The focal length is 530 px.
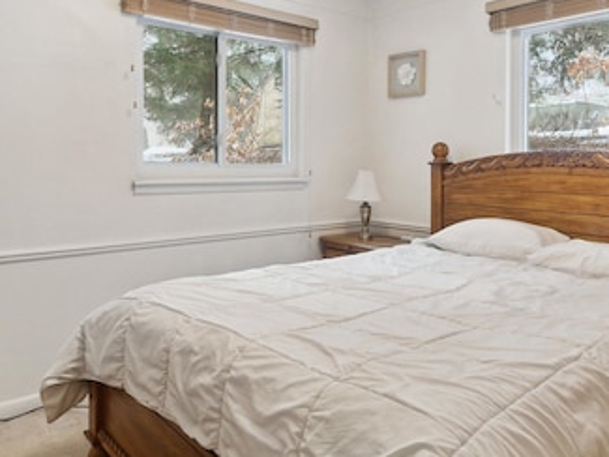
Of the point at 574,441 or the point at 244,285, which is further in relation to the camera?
the point at 244,285

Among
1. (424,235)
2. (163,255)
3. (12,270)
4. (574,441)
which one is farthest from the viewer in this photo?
(424,235)

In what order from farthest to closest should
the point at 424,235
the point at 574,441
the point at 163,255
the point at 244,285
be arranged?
the point at 424,235, the point at 163,255, the point at 244,285, the point at 574,441

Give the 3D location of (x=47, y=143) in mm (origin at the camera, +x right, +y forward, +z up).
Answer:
(-1270, 2628, 433)

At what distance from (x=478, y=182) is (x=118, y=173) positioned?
207cm

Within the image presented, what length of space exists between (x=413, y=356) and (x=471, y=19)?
267 centimetres

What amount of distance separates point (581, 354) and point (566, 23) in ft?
7.56

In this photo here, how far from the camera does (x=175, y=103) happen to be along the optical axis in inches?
124

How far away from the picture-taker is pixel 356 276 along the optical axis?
7.56 feet

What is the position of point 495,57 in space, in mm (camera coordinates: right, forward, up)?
(1184, 3186, 1068)

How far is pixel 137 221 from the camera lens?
2986 millimetres

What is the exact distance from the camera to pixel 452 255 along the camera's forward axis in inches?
110

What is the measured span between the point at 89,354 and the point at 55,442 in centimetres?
68

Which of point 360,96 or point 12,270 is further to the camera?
point 360,96

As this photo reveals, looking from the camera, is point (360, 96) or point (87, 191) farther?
point (360, 96)

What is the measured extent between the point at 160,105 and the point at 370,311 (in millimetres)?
1955

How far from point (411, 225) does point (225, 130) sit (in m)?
1.47

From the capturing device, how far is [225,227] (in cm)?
334

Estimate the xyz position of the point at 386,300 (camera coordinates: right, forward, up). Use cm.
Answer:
(30, 193, -25)

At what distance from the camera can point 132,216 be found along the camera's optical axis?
2963mm

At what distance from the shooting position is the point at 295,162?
3.71 metres

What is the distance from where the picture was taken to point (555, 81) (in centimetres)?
304

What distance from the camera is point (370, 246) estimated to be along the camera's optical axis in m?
3.46
